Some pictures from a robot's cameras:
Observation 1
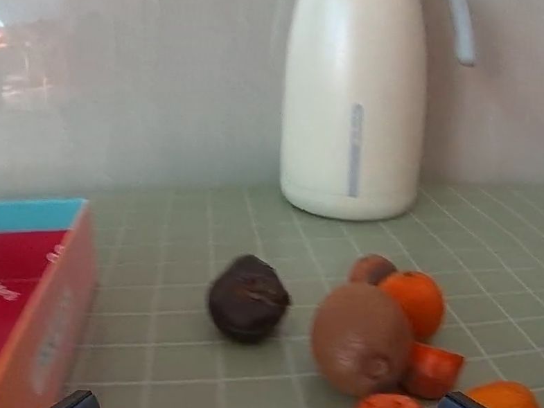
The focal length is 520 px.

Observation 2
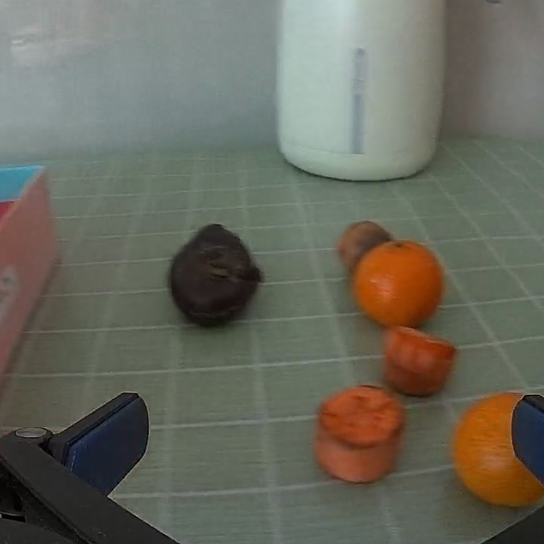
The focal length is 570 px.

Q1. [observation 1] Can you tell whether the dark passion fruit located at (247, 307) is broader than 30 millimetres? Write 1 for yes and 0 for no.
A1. 1

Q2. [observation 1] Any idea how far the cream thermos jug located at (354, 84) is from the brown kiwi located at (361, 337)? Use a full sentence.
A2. Going straight from the cream thermos jug located at (354, 84) to the brown kiwi located at (361, 337) covers 248 millimetres.

